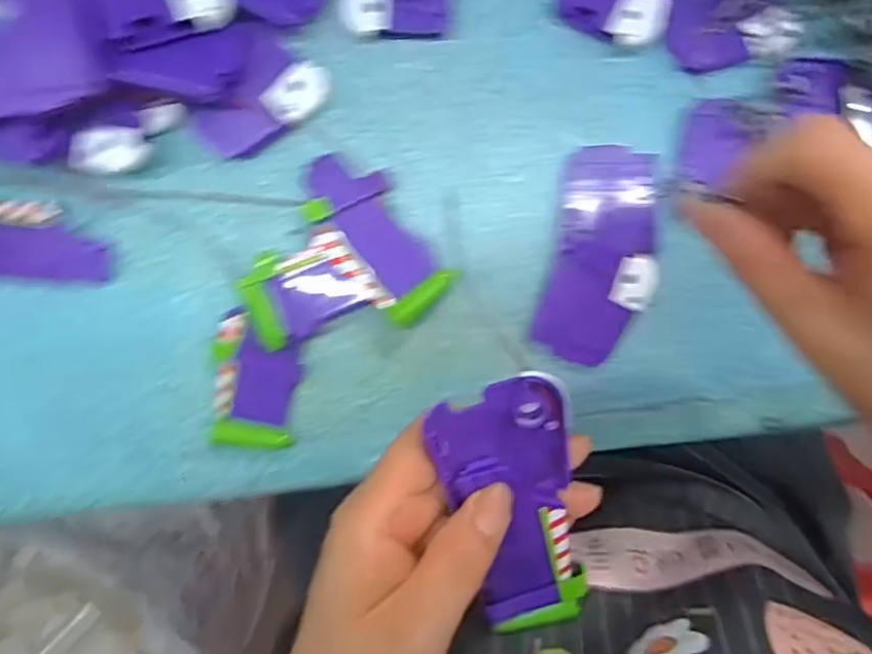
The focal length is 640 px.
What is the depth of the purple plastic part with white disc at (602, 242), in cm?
32.6
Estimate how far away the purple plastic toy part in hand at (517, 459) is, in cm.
25.0
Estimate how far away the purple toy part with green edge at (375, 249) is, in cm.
31.5
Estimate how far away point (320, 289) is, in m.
0.30
